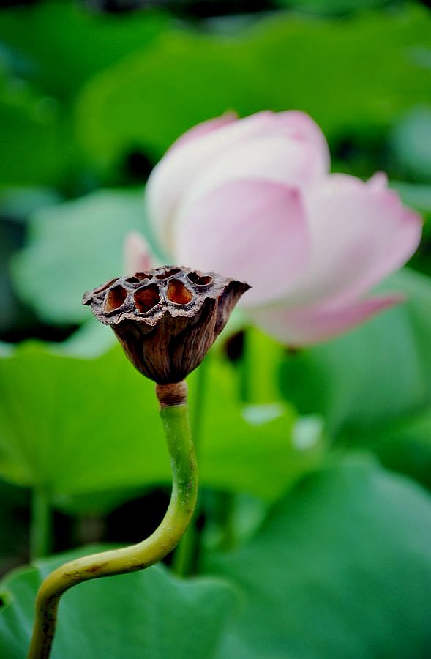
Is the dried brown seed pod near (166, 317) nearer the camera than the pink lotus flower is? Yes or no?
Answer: yes
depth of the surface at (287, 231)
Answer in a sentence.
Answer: It's roughly 0.727 metres from the lens.
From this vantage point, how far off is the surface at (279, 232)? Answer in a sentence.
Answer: It's about 0.729 metres away.
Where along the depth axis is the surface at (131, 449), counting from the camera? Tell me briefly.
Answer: Estimated at 0.831 metres.
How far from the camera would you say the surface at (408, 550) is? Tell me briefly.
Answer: 0.892 metres from the camera.
